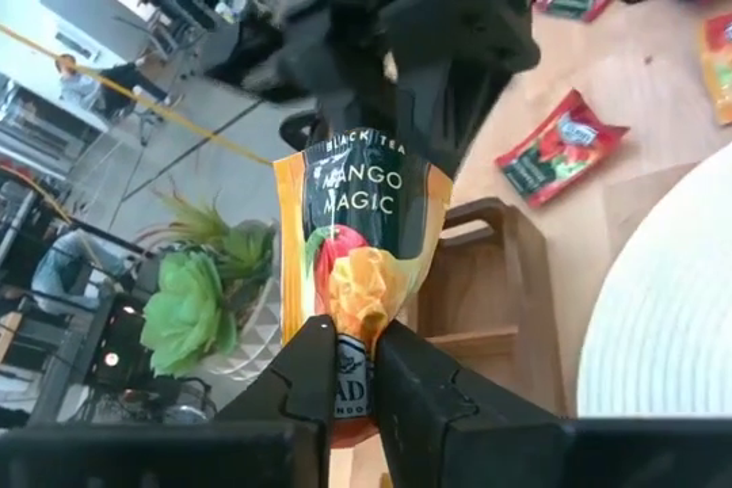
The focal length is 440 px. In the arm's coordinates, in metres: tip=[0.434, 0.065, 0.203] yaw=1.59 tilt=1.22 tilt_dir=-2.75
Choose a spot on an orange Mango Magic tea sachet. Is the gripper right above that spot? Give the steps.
Orange Mango Magic tea sachet: pixel (365, 195)
Spot straight below the gripper: (345, 324)
Error right in the picture ≈ 0.023 m
Error up in the picture ≈ 0.017 m
Picture right, in the arm's axes = (cos(yaw), sin(yaw)) = (cos(1.59), sin(1.59)) = (-0.019, 1.000)
Picture up, in the arm's axes = (-sin(yaw), cos(yaw)) = (-1.000, -0.019)
Move = error right * picture right + error up * picture up = 0.023 * (-0.019, 1.000) + 0.017 * (-1.000, -0.019) = (-0.017, 0.023) m
Target = tip + move = (0.434, 0.065) + (-0.017, 0.023) = (0.417, 0.088) m
Length of the move = sqrt((-0.017)^2 + 0.023^2) = 0.029 m
Lined up (within 0.02 m)? 0.029 >= 0.02, so no
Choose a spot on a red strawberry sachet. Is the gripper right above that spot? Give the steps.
Red strawberry sachet: pixel (570, 143)
Spot straight below the gripper: (345, 324)
Error right in the picture ≈ 0.064 m
Error up in the picture ≈ 0.200 m
Picture right, in the arm's axes = (cos(yaw), sin(yaw)) = (cos(1.59), sin(1.59)) = (-0.019, 1.000)
Picture up, in the arm's axes = (-sin(yaw), cos(yaw)) = (-1.000, -0.019)
Move = error right * picture right + error up * picture up = 0.064 * (-0.019, 1.000) + 0.200 * (-1.000, -0.019) = (-0.201, 0.060) m
Target = tip + move = (0.434, 0.065) + (-0.201, 0.060) = (0.233, 0.125) m
Length of the move = sqrt((-0.201)^2 + 0.060^2) = 0.210 m
Lined up (within 0.02 m)? 0.210 >= 0.02, so no
